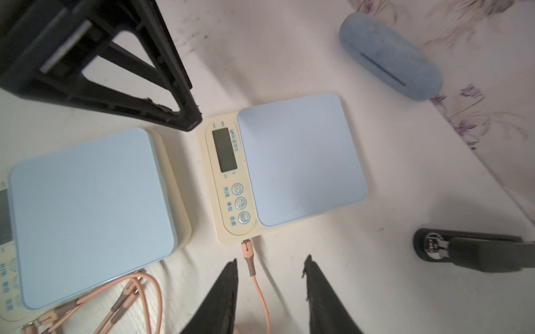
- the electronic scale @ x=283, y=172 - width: 17.3cm
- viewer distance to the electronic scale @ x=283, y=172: 20.5cm
